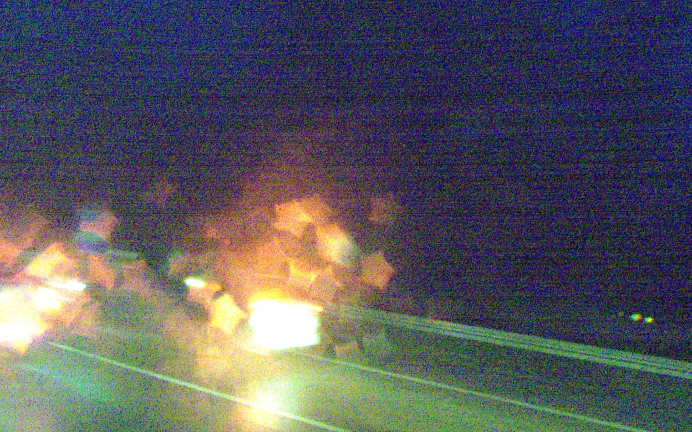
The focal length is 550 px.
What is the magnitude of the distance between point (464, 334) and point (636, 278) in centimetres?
1063

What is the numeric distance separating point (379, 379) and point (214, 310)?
2.65 m

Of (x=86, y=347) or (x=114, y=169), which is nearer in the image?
(x=86, y=347)

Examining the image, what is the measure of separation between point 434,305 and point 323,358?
11.3 metres

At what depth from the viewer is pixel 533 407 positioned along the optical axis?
8.17 m

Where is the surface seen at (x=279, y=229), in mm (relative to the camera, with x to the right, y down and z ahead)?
(-2666, 495, 21589)

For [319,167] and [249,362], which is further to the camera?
[319,167]

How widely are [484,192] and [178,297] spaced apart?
43.5 ft

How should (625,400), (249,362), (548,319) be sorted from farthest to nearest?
(548,319) → (625,400) → (249,362)

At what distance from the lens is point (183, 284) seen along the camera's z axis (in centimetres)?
818

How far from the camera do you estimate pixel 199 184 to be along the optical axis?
110 ft

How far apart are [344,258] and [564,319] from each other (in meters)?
7.75

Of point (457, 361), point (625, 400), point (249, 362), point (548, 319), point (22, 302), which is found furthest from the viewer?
point (548, 319)

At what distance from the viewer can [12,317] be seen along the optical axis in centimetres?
407

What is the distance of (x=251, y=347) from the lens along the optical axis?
24.4 feet

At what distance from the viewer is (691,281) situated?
25360 millimetres

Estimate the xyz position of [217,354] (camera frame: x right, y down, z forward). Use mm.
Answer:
(-2006, 2084, 8283)

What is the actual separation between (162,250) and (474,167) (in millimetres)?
25762

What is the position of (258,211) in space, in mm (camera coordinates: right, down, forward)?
(-4203, -221, 25988)

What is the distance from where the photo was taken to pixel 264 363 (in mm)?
7293

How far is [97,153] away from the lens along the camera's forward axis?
19467 millimetres

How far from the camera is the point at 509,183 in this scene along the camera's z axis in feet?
59.7
